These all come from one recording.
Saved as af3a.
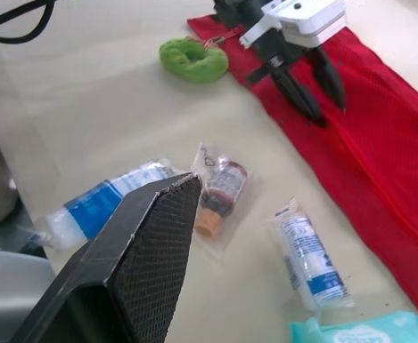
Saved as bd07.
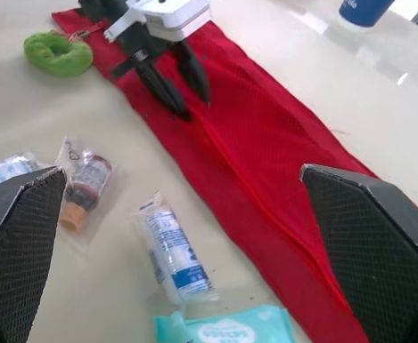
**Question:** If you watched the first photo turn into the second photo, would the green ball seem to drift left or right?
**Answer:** Left.

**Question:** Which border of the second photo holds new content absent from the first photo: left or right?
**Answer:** Right.

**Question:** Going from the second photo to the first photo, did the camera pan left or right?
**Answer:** Left.

